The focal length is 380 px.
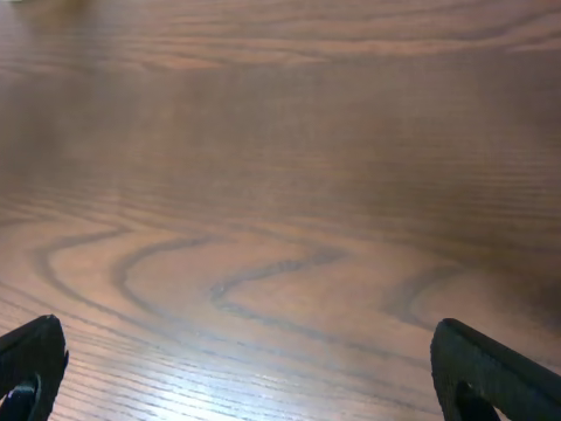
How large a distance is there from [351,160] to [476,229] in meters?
0.103

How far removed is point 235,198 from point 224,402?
0.161m

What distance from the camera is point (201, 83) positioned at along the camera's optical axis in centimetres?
37.8

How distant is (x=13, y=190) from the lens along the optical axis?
1.282 ft

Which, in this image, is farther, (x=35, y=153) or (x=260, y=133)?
(x=35, y=153)

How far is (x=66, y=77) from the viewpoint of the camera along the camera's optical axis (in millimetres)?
429

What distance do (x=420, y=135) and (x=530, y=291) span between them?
0.438ft

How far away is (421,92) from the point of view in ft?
1.058

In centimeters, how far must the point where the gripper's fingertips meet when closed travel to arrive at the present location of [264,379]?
20.3

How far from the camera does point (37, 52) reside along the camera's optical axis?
0.457m

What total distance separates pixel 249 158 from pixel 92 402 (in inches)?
9.61

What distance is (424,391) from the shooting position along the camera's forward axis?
0.836 ft

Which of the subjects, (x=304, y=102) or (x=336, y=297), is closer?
(x=336, y=297)

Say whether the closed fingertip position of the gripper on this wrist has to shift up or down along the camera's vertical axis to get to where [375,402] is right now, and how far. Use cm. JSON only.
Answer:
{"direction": "down", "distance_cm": 9.3}

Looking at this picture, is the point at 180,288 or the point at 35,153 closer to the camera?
the point at 180,288

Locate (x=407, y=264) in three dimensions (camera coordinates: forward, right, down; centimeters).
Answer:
(28.2, 9.0, 3.9)

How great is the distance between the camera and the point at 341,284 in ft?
0.944

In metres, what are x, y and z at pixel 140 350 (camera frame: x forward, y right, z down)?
(0.303, -0.115, 0.115)

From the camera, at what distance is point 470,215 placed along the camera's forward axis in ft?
0.932

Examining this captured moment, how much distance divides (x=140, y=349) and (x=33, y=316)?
0.122m

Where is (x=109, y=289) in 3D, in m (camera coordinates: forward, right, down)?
(0.327, -0.154, 0.071)

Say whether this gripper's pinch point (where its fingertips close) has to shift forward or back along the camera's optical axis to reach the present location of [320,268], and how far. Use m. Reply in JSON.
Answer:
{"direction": "forward", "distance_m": 0.200}

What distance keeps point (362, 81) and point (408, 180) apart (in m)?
0.101

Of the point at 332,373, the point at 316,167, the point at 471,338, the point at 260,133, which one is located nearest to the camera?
the point at 471,338

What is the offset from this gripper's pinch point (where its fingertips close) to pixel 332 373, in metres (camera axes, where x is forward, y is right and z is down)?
(0.175, 0.045, 0.079)

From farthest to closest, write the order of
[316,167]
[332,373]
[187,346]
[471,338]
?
[316,167] → [187,346] → [332,373] → [471,338]

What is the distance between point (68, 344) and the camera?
31.8cm
